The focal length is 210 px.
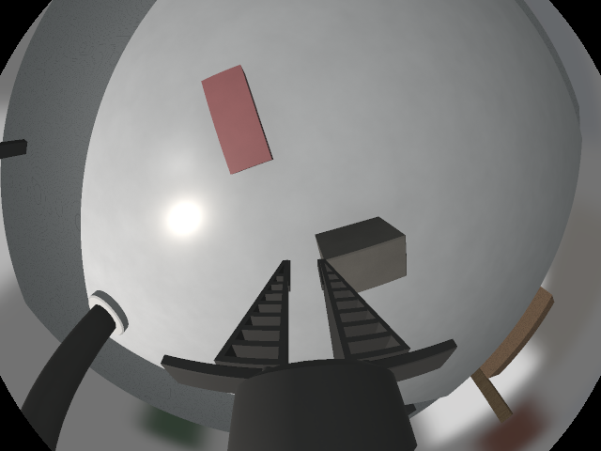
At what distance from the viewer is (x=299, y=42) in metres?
0.16

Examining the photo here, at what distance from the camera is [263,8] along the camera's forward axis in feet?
0.45

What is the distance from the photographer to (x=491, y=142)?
198mm

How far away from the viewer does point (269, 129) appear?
0.19 meters

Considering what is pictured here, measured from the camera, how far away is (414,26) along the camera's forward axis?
14.7 centimetres

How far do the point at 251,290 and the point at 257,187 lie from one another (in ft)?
0.41

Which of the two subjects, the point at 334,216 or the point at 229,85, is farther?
the point at 334,216

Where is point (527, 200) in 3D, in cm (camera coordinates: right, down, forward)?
(44.8, -4.9, 23.4)

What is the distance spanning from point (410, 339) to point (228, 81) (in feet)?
1.47

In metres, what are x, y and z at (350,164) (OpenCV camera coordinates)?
(0.051, -0.061, 0.202)

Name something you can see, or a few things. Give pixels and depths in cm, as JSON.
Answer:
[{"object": "block", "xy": [365, 253], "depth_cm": 16.5}]

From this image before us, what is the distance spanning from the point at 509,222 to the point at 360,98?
0.35m

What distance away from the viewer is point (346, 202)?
0.21 metres

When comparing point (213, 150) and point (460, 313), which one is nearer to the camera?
point (213, 150)

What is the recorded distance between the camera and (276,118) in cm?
18.3

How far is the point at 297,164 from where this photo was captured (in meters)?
0.20

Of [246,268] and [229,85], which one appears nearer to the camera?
[229,85]

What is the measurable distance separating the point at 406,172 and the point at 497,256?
0.28m
